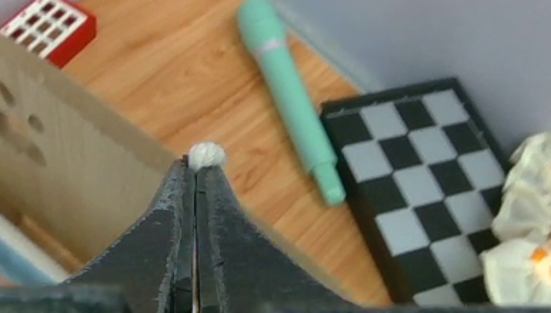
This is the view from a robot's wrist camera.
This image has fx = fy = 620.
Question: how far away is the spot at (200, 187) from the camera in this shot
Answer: 12.2 cm.

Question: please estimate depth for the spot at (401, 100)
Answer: 62.5 cm.

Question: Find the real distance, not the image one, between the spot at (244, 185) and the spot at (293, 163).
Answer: 5.5 cm.

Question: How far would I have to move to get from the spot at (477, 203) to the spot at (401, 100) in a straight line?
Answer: 12.0 cm.

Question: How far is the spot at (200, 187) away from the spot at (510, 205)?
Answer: 46.8 cm.

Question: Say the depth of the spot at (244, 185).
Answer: 58.0 cm.

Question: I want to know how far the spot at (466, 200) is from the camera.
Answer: 58.1 cm.

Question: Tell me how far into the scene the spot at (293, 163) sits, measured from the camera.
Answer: 60.5 cm.

